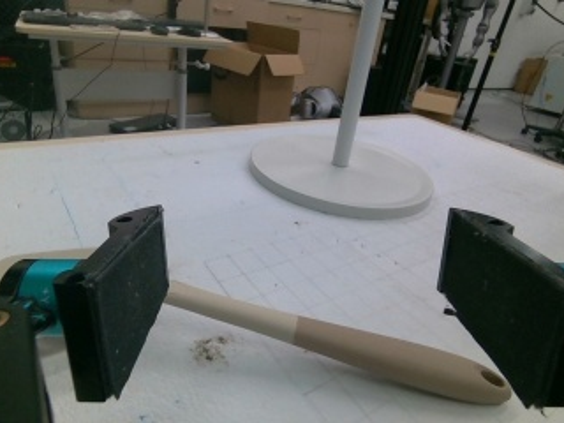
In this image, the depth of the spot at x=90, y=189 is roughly 34.4 centimeters.
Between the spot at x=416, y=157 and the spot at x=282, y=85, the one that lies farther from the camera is the spot at x=282, y=85.
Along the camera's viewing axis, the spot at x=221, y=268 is 27.1 centimeters out.
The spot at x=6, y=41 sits 214.3 centimeters from the camera.
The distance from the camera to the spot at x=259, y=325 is 20.6 centimeters.
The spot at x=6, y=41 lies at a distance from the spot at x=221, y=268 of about 264.8 centimeters.
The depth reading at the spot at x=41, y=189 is 33.2 centimeters.
